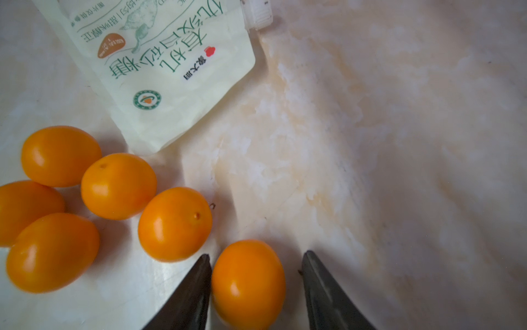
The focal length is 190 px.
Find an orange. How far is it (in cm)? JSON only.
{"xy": [61, 150], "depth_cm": 10.0}
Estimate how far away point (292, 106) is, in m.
0.13
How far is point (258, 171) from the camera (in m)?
0.12
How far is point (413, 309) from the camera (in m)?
0.09
